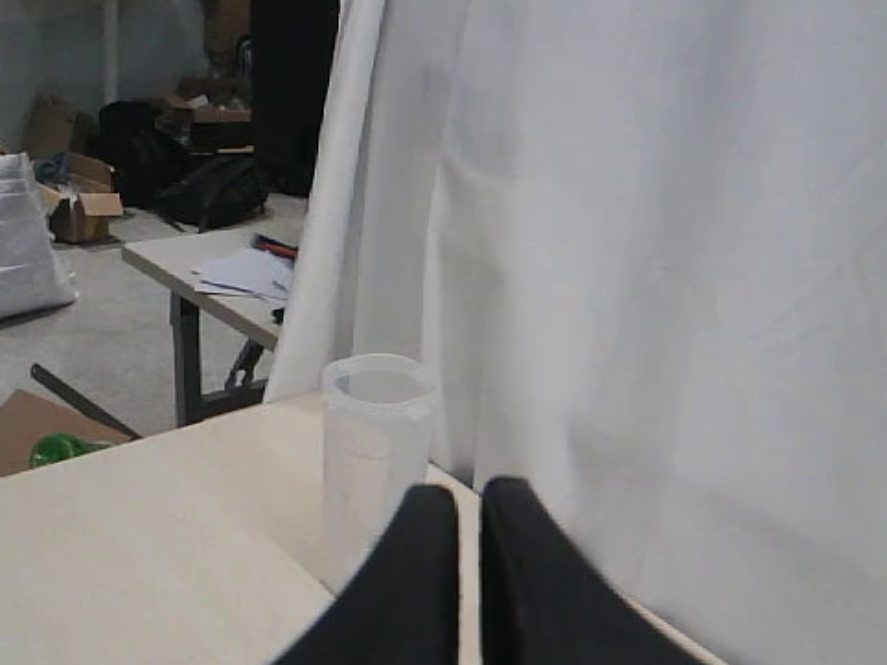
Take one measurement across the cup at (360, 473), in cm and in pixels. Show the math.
Real size ≈ 7.1 cm
Edge pixels: (323, 473), (423, 473)
Size in the image = 423 - 323 = 100 px
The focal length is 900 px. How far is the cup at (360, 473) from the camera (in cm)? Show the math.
Depth = focal length · real size / size in the image = 900 · 7.1 / 100 = 63.9 cm
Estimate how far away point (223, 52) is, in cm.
530.9
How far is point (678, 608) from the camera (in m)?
0.712
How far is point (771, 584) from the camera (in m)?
0.647
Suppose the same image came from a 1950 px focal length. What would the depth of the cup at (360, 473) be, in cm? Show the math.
Depth = focal length · real size / size in the image = 1950 · 7.1 / 100 = 138.4 cm
